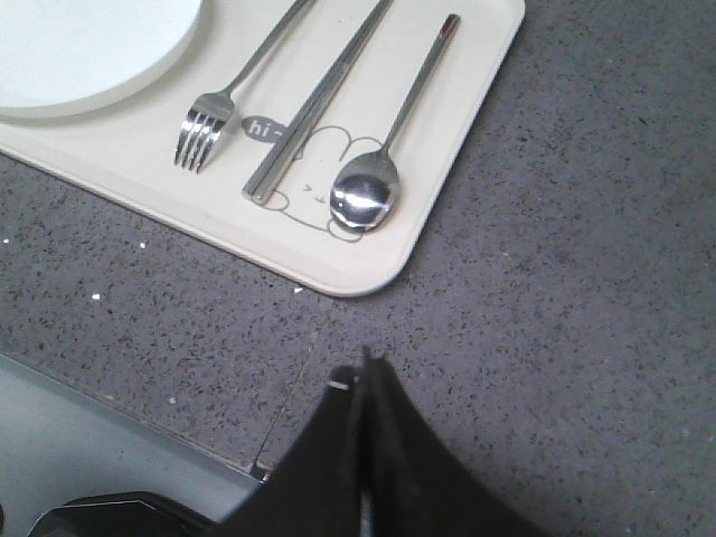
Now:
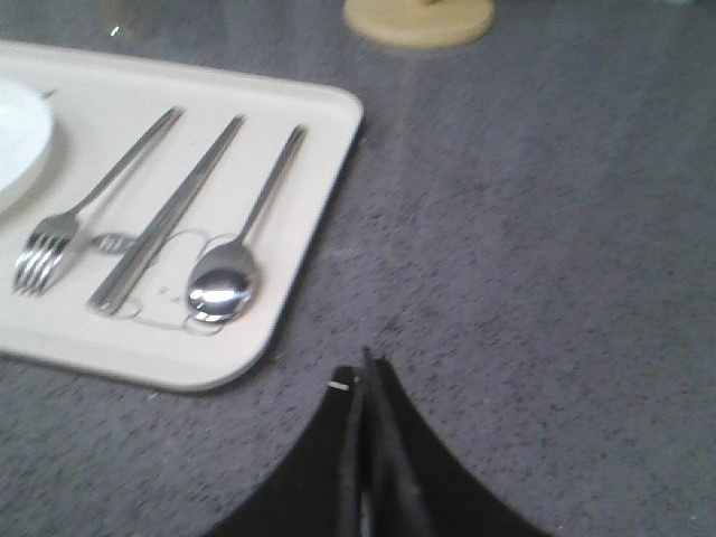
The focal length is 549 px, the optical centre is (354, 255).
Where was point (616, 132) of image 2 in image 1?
out of view
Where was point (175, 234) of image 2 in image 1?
[319, 128]
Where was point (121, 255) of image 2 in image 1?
[270, 144]
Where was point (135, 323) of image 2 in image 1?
[284, 217]
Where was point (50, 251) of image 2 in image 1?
[207, 131]
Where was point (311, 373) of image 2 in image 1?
[440, 298]
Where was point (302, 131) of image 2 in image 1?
[455, 24]
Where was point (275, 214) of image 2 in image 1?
[420, 121]
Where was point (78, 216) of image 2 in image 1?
[231, 97]
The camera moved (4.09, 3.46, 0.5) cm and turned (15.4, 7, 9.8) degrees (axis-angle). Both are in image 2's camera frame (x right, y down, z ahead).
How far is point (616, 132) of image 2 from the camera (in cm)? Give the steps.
Match in image 1: out of view, so can't triangulate
Estimated depth ≈ 42.2 cm
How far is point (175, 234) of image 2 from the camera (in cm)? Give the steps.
Match in image 1: (319, 128)
Lens distortion: small
With the camera's turn undone = (319, 128) rotated by (-15.4, -7, -9.8) degrees = (244, 290)
Parallax in x = 244 - 175 = 69 px
Pixels from centre = 244 - 354 = -110 px
Depth = (focal length * move right - pixels from centre * move ahead) / parallax = (549 * 4.09 - (-110) * 0.5) / 69 = (2245.41 - (-55)) / 69 = 2300.41 / 69 = 33.3 cm
